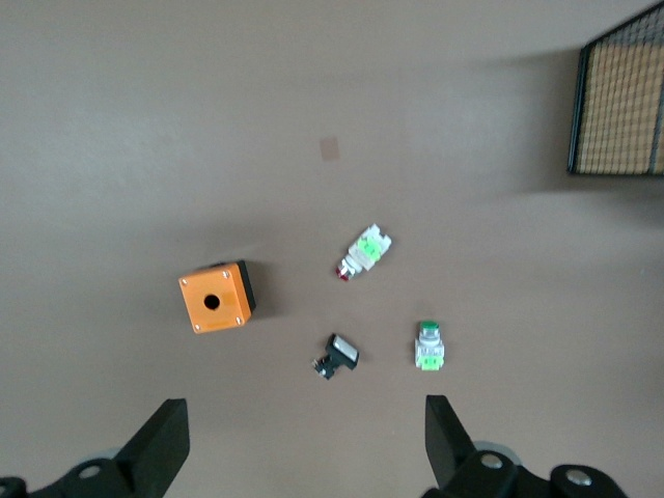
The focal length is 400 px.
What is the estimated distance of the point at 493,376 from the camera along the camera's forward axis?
1.938 feet

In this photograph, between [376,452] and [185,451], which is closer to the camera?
[185,451]

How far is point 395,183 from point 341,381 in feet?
0.997

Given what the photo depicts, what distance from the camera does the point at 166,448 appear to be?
130mm

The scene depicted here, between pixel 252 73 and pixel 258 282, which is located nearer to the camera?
pixel 252 73

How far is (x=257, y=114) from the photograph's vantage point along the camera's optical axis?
529 millimetres

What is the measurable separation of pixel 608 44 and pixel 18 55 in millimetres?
746

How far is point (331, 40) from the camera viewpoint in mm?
504

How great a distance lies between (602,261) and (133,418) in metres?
0.743

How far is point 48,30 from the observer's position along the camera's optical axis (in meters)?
0.522

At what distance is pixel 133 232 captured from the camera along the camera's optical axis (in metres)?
0.575

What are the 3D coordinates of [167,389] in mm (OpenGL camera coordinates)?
(-263, -214, -628)

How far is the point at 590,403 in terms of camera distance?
59.1cm

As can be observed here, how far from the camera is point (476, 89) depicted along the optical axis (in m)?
0.507

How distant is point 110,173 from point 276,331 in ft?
1.061

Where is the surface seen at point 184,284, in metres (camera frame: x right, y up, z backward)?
(-0.198, -0.041, -0.526)

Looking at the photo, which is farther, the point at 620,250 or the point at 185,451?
the point at 620,250
